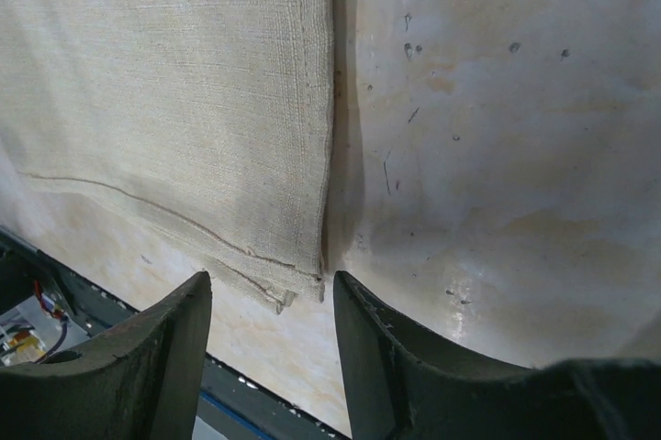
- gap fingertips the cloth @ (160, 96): 92 mm.
